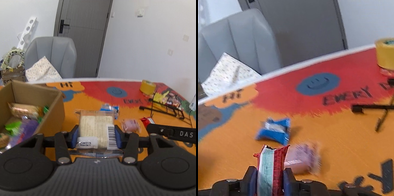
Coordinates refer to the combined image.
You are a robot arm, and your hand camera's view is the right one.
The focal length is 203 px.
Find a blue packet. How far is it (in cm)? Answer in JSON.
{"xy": [274, 129], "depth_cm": 31.7}
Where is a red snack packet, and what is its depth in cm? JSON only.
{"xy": [270, 178], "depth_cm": 12.9}
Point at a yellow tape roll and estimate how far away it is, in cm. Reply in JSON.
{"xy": [391, 52], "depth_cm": 35.0}
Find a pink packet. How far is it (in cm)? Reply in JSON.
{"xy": [304, 159], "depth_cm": 24.7}
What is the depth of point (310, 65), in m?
0.51
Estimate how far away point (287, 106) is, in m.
0.40
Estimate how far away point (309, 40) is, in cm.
186.6
